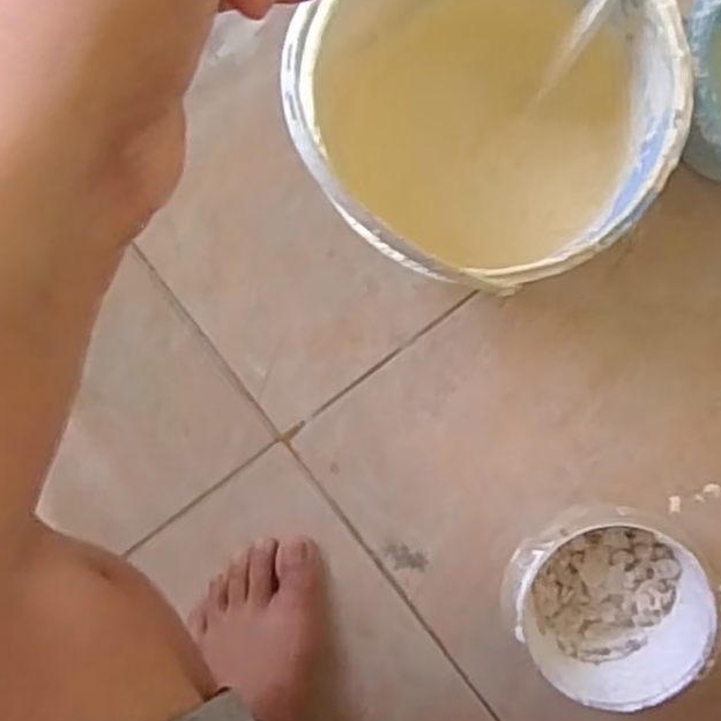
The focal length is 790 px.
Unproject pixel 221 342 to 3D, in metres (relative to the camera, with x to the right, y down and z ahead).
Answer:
(-0.100, -0.013, 0.583)

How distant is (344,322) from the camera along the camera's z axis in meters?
0.566

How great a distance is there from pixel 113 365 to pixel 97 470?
82 mm

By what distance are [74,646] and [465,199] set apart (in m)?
0.371

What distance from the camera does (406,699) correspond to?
1.978ft

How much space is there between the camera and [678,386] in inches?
21.39

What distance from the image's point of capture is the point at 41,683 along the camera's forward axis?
268 millimetres

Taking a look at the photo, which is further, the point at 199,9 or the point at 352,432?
the point at 352,432

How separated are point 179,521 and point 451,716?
0.251 metres

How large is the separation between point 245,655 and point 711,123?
467 millimetres

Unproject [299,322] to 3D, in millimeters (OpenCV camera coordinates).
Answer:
(-43, -27, 571)

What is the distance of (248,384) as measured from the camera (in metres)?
0.583

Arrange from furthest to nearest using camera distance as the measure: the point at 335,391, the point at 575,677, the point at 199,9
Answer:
the point at 335,391
the point at 575,677
the point at 199,9

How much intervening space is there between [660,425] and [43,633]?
1.382ft

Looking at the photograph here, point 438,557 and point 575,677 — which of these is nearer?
point 575,677

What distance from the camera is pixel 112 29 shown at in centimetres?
16.3

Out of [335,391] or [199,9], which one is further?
[335,391]

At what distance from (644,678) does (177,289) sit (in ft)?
1.347

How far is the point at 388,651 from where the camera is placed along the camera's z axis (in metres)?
0.598

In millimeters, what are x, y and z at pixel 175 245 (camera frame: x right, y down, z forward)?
(-132, -83, 574)

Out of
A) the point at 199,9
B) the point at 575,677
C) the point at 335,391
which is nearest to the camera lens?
the point at 199,9

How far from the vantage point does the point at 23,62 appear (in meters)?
0.158

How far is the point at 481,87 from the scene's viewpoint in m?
0.495
